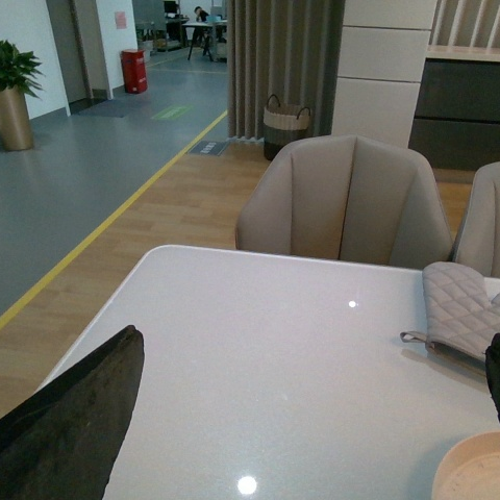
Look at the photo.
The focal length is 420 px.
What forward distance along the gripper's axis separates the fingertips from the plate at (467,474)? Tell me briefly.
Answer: 17.3 cm along the approach axis.
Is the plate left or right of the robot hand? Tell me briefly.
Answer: Should be right.
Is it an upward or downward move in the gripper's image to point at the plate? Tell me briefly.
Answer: Down, as the camera sees it.
